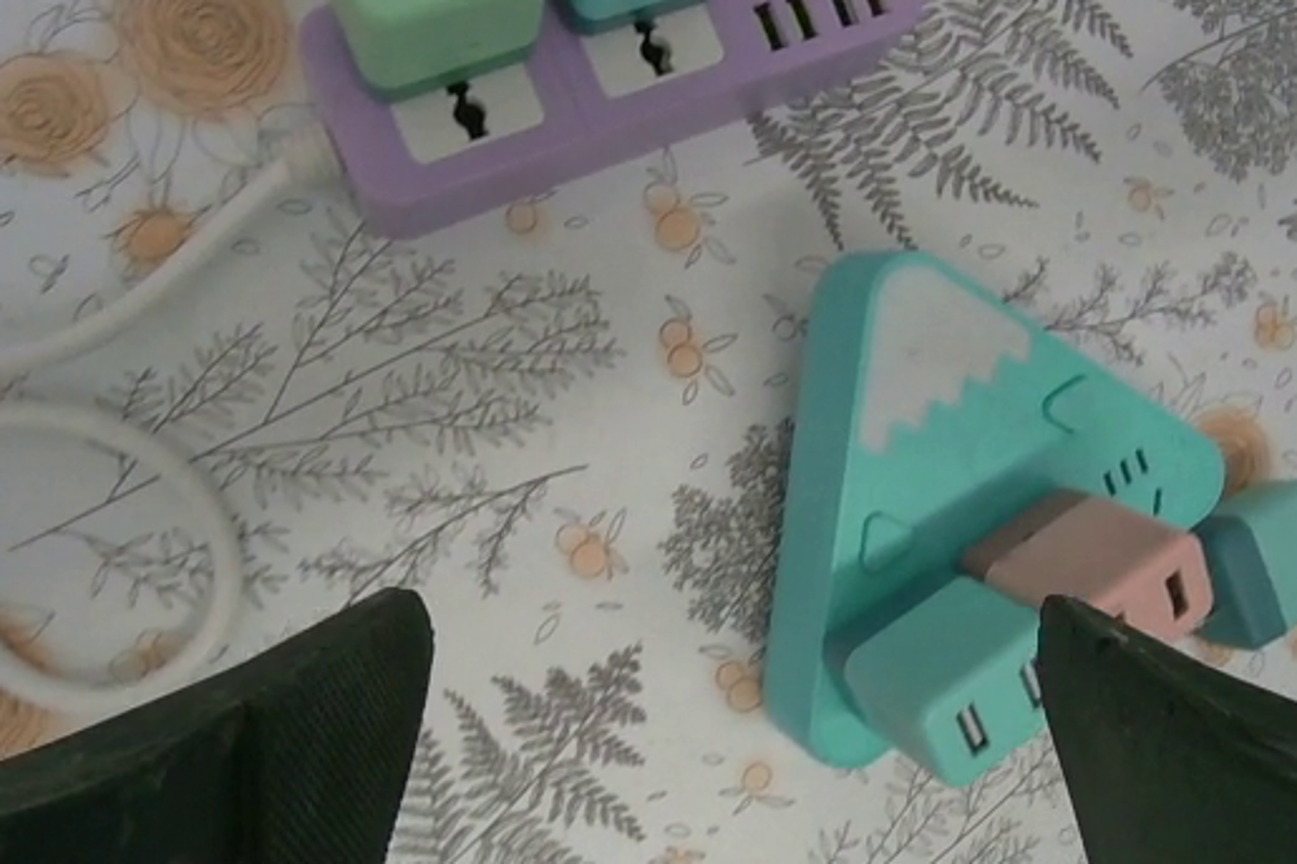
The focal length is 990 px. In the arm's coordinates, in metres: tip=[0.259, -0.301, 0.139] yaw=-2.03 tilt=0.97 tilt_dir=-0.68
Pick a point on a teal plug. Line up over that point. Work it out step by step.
Teal plug: pixel (958, 688)
Going straight down, the gripper lands at: (596, 584)
Error right in the image ≈ 0.066 m
Error up in the image ≈ -0.021 m
Image right, in the arm's axes = (cos(yaw), sin(yaw)) = (cos(-2.03), sin(-2.03)) = (-0.443, -0.896)
Image up, in the arm's axes = (-sin(yaw), cos(yaw)) = (0.896, -0.443)
Move = error right × image right + error up × image up = 0.066 × (-0.443, -0.896) + (-0.021) × (0.896, -0.443) = (-0.048, -0.050) m
New position = tip + move = (0.259, -0.301) + (-0.048, -0.050) = (0.211, -0.351) m
Distance to move = √((-0.048)² + (-0.050)²) = 0.069 m
Lined up to begin with (within 0.02 m)? 0.069 ≥ 0.02, so no
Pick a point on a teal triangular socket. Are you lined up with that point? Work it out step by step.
Teal triangular socket: pixel (933, 386)
Going straight down, the gripper lands at: (596, 584)
Error right in the image ≈ 0.078 m
Error up in the image ≈ 0.050 m
Image right, in the arm's axes = (cos(yaw), sin(yaw)) = (cos(-2.03), sin(-2.03)) = (-0.443, -0.896)
Image up, in the arm's axes = (-sin(yaw), cos(yaw)) = (0.896, -0.443)
Move = error right × image right + error up × image up = 0.078 × (-0.443, -0.896) + 0.050 × (0.896, -0.443) = (0.010, -0.092) m
New position = tip + move = (0.259, -0.301) + (0.010, -0.092) = (0.269, -0.393) m
Distance to move = √(0.010² + (-0.092)²) = 0.093 m
Lined up (within 0.02 m)? 0.093 ≥ 0.02, so no
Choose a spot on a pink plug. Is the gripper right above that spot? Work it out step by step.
Pink plug: pixel (1096, 562)
Going straight down, the gripper lands at: (596, 584)
Error right in the image ≈ 0.106 m
Error up in the image ≈ 0.006 m
Image right, in the arm's axes = (cos(yaw), sin(yaw)) = (cos(-2.03), sin(-2.03)) = (-0.443, -0.896)
Image up, in the arm's axes = (-sin(yaw), cos(yaw)) = (0.896, -0.443)
Move = error right × image right + error up × image up = 0.106 × (-0.443, -0.896) + 0.006 × (0.896, -0.443) = (-0.042, -0.098) m
New position = tip + move = (0.259, -0.301) + (-0.042, -0.098) = (0.217, -0.399) m
Distance to move = √((-0.042)² + (-0.098)²) = 0.107 m
Lined up (within 0.02 m)? 0.107 ≥ 0.02, so no
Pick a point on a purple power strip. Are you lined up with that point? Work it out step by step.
Purple power strip: pixel (580, 96)
Going straight down, the gripper lands at: (596, 584)
Error right in the image ≈ -0.010 m
Error up in the image ≈ 0.120 m
Image right, in the arm's axes = (cos(yaw), sin(yaw)) = (cos(-2.03), sin(-2.03)) = (-0.443, -0.896)
Image up, in the arm's axes = (-sin(yaw), cos(yaw)) = (0.896, -0.443)
Move = error right × image right + error up × image up = -0.010 × (-0.443, -0.896) + 0.120 × (0.896, -0.443) = (0.112, -0.044) m
New position = tip + move = (0.259, -0.301) + (0.112, -0.044) = (0.371, -0.345) m
Distance to move = √(0.112² + (-0.044)²) = 0.120 m
Lined up (within 0.02 m)? 0.120 ≥ 0.02, so no
